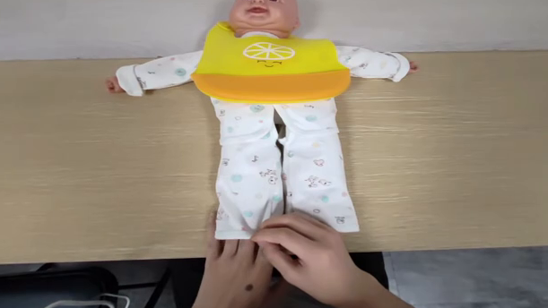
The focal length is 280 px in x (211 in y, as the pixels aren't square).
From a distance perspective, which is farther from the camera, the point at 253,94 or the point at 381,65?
the point at 381,65

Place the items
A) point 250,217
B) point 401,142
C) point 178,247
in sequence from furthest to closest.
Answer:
point 401,142
point 178,247
point 250,217

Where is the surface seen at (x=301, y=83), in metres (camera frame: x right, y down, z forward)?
(0.036, -0.125, 0.358)

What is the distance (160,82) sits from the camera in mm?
419

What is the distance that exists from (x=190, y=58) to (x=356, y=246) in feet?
1.412

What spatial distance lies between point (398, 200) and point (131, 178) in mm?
363

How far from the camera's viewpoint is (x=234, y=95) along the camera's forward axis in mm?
347

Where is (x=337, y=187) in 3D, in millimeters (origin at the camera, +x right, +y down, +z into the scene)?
(78, 51, 353)

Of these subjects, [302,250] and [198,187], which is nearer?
[302,250]

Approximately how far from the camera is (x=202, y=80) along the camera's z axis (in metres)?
0.351

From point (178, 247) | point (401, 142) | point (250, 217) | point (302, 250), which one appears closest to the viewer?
point (302, 250)

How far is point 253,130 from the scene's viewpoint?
0.345m

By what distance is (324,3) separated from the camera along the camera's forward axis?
0.515 m

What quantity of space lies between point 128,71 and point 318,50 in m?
0.296

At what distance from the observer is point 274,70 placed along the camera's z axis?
356 mm

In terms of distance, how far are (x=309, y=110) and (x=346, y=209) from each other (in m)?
0.167

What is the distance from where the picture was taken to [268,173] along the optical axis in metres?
0.347

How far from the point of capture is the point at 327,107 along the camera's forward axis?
1.196ft

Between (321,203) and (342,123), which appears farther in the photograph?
(342,123)

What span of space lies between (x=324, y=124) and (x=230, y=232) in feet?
0.651

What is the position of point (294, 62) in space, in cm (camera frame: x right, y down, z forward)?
(2.9, -16.9, 36.7)

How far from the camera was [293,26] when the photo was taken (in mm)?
411

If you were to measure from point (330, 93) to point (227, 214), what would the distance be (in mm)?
236
